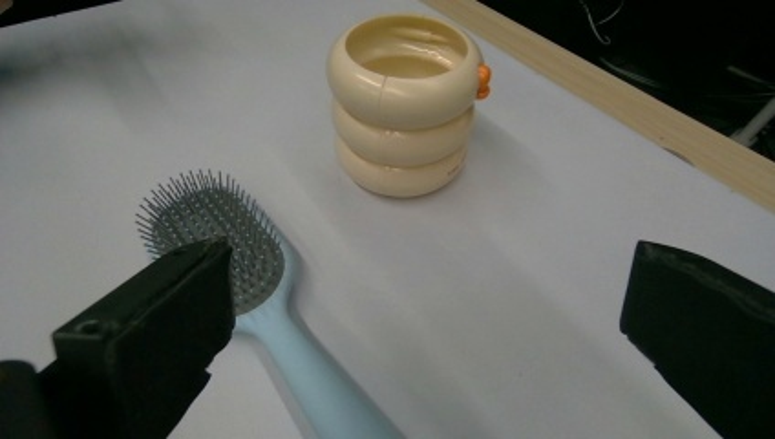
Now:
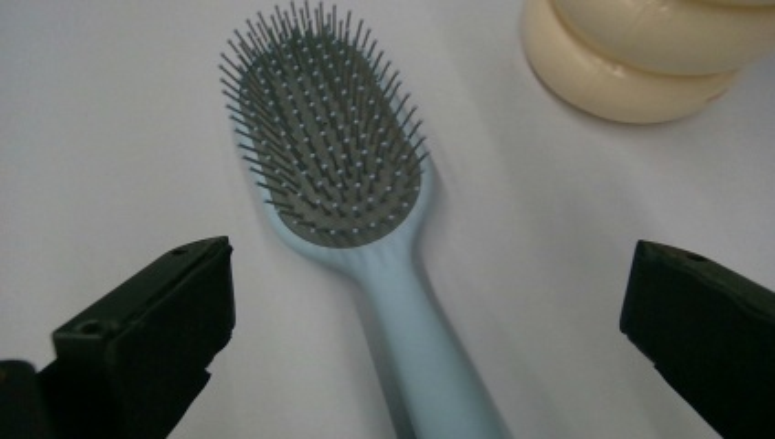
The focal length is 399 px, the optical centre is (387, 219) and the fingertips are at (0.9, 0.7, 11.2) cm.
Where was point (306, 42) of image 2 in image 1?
[193, 195]
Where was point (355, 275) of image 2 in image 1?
[250, 330]
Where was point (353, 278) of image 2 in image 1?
[249, 333]
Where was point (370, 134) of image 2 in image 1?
[240, 239]
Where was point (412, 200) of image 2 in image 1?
[280, 273]
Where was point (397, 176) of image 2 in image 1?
[267, 260]
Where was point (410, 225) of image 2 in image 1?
[282, 290]
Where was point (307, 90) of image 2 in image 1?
[197, 222]
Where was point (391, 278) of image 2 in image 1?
[275, 327]
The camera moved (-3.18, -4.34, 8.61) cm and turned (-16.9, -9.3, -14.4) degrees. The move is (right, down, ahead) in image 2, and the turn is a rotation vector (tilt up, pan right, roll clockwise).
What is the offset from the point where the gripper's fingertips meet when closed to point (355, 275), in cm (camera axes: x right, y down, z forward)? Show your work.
Match in image 1: (250, 330)
Lens distortion: small
With the camera's turn undone = (250, 330) rotated by (16.9, 9.3, 14.4) degrees = (314, 182)
Parallax in y = 182 - 275 = -93 px
Pixels from centre = 182 - 219 = -37 px
Depth = (focal length × move down - pixels from centre × move ahead) / parallax = (399 × (-4.34) - (-37) × 8.61) / (-93) = (-1731.66 - (-318.57)) / (-93) = -1413.09 / (-93) = 15.2 cm
Right of the camera = (x - centre x) × depth / focal length = (355 - 387) × 15.2 / 399 = -1.2 cm
Down from the camera = (y - centre y) × depth / focal length = (275 - 219) × 15.2 / 399 = 2.1 cm
From the fingertips = (right, down, depth) - fingertips = (-1.2, 2.1, 15.2) - (0.9, 0.7, 11.2) = (-2.1, 1.4, 4.0) cm
Would closing now pinch that exact spot? no
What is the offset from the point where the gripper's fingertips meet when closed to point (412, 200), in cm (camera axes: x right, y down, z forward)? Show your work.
Match in image 1: (280, 273)
Lens distortion: small
With the camera's turn undone = (280, 273) rotated by (16.9, 9.3, 14.4) degrees = (351, 136)
Parallax in y = 136 - 200 = -64 px
Pixels from centre = 136 - 219 = -83 px
Depth = (focal length × move down - pixels from centre × move ahead) / parallax = (399 × (-4.34) - (-83) × 8.61) / (-64) = (-1731.66 - (-714.63)) / (-64) = -1017.03 / (-64) = 15.9 cm
Right of the camera = (x - centre x) × depth / focal length = (412 - 387) × 15.9 / 399 = 1.0 cm
Down from the camera = (y - centre y) × depth / focal length = (200 - 219) × 15.9 / 399 = -0.8 cm
From the fingertips = (right, down, depth) - fingertips = (1.0, -0.8, 15.9) - (0.9, 0.7, 11.2) = (0.1, -1.5, 4.7) cm
Would closing now pinch that exact spot? no
